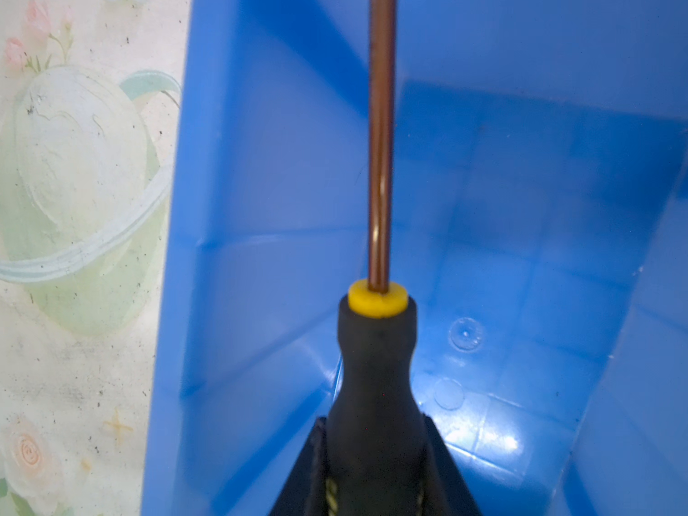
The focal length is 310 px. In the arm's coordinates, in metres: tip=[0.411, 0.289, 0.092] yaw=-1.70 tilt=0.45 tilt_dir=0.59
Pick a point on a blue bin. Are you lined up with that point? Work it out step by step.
Blue bin: at (605, 247)
Where the gripper would land: (378, 424)
Offset right in the picture ≈ 0.084 m
Offset up in the picture ≈ 0.046 m
Picture right, in the arm's axes = (cos(yaw), sin(yaw)) = (cos(-1.70), sin(-1.70)) = (-0.129, -0.992)
Picture up, in the arm's axes = (-sin(yaw), cos(yaw)) = (0.992, -0.129)
Move = offset right · picture right + offset up · picture up = 0.084 · (-0.129, -0.992) + 0.046 · (0.992, -0.129) = (0.035, -0.089) m
Target = tip + move = (0.411, 0.289) + (0.035, -0.089) = (0.446, 0.200) m
Length of the move = √(0.035² + (-0.089)²) = 0.096 m
Lined up (within 0.02 m)? 0.096 ≥ 0.02, so no
